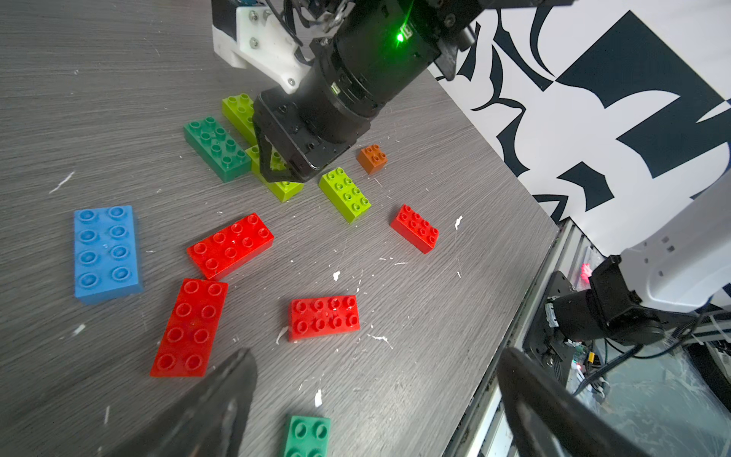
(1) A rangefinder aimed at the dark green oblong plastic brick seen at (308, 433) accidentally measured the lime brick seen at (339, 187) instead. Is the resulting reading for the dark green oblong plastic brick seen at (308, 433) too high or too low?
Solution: Too high.
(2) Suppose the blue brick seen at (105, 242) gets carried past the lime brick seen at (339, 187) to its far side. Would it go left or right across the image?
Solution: Right.
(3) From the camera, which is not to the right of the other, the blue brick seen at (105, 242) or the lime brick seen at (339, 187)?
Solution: The blue brick.
